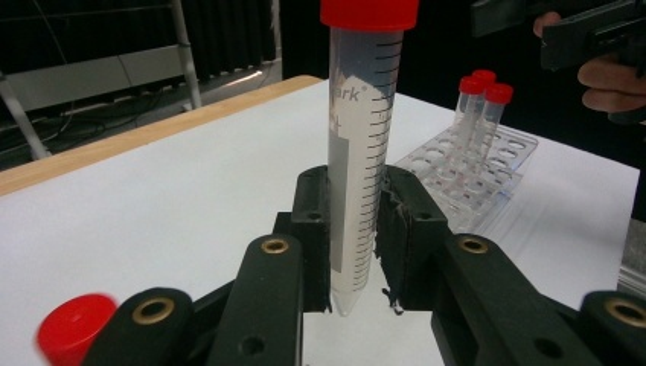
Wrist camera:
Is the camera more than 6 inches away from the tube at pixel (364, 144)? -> no
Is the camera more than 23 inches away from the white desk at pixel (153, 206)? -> no
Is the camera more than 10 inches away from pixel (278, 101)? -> yes
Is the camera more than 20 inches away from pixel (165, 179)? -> no
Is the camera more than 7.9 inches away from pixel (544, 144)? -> yes
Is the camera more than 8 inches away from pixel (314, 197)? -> no
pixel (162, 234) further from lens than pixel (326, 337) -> yes
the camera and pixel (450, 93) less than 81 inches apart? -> yes
